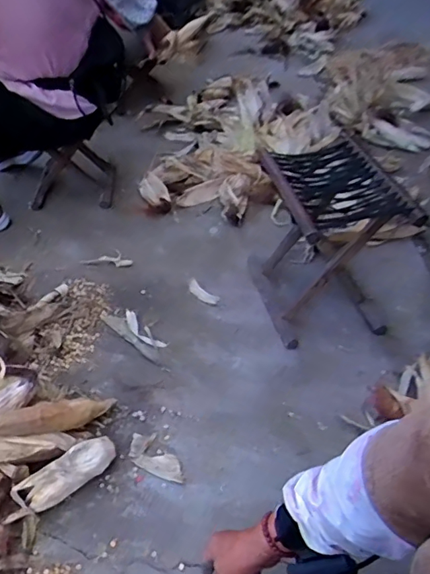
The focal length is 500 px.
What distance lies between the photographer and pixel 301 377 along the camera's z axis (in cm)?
111.5

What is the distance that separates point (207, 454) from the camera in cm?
94.9

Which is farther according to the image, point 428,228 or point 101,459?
point 428,228

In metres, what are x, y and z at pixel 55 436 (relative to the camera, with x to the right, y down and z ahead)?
(-0.289, 0.270, 0.880)

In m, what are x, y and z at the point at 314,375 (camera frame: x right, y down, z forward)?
(0.221, 0.198, 1.121)

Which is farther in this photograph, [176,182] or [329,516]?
[176,182]

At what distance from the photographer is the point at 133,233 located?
4.829ft

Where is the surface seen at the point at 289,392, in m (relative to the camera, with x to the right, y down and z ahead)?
(0.160, 0.228, 1.081)

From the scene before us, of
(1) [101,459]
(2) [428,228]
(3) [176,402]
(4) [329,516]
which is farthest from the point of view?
(2) [428,228]

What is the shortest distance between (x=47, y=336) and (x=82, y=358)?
3.92 inches

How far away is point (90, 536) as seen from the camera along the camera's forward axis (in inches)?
32.04

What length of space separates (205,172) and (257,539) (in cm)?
128.9

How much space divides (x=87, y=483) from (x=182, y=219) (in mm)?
898

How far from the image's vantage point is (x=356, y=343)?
120.1 cm

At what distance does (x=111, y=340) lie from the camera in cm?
116.5

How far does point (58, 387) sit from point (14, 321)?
18.1cm

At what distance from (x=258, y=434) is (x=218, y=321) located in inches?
13.06

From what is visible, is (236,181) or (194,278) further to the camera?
(236,181)

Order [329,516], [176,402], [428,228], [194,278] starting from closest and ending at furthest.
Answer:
1. [329,516]
2. [176,402]
3. [194,278]
4. [428,228]

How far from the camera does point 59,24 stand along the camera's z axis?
45.61 inches

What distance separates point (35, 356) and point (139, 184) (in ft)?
2.471

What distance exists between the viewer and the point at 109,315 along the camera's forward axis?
1215 millimetres

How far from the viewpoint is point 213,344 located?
3.866 ft
